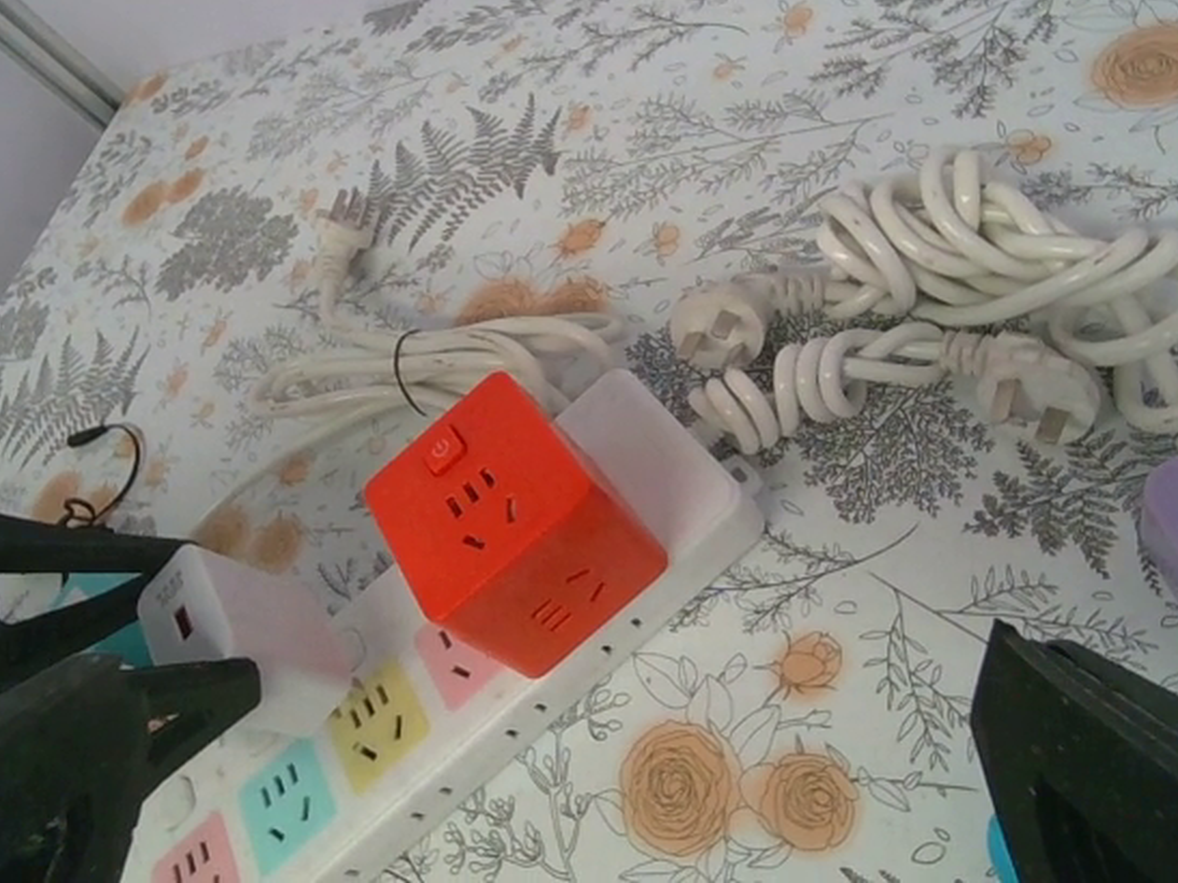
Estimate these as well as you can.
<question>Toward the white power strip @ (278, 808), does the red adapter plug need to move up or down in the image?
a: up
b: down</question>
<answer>b</answer>
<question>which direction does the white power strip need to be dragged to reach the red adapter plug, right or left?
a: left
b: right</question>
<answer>b</answer>
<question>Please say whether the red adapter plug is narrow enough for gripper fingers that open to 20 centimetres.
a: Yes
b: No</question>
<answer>a</answer>
